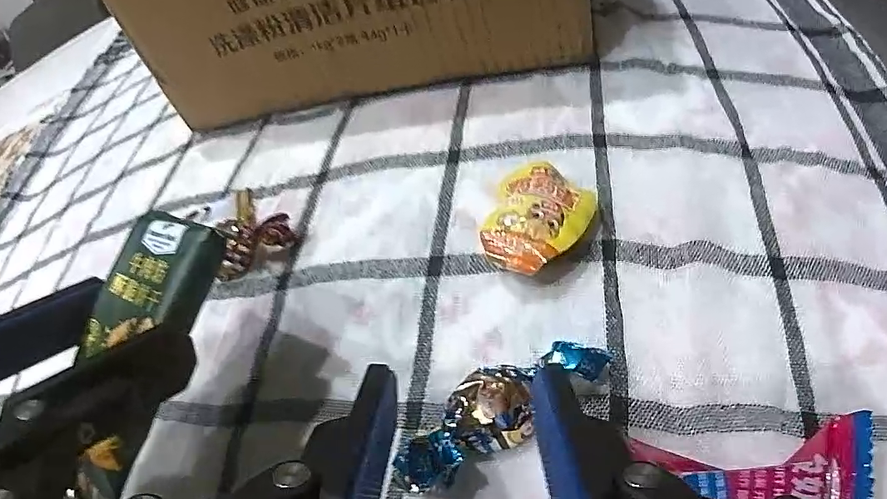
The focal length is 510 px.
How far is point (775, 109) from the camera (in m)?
0.186
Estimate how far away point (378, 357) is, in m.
0.162
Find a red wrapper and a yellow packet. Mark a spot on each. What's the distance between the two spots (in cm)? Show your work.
Red wrapper: at (829, 473), depth: about 8.2 cm
Yellow packet: at (542, 214), depth: about 16.0 cm
Gap across the image: about 8.0 cm
Depth gap = 16.0 - 8.2 = 7.8 cm
Total distance = sqrt(gap across the image^2 + depth gap^2) = sqrt(8.0^2 + 7.8^2) = 11.2 cm
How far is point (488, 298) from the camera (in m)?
0.166
